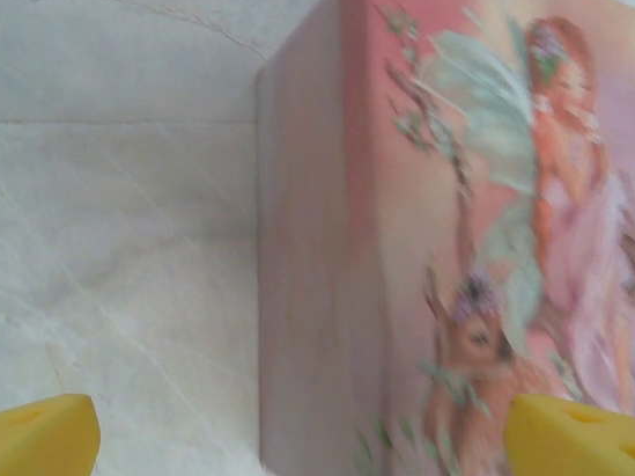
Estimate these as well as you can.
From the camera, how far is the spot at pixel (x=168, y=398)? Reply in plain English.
About 161 mm.
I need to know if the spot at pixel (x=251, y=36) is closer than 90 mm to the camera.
no
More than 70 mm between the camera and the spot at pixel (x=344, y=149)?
yes
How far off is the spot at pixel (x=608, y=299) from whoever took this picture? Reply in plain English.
The depth is 145 mm.
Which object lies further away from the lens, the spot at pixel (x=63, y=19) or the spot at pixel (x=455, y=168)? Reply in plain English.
It's the spot at pixel (x=63, y=19).
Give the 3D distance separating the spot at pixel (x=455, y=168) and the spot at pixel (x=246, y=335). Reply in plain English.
Approximately 103 mm.
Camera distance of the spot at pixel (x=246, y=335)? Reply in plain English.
That's 177 mm.
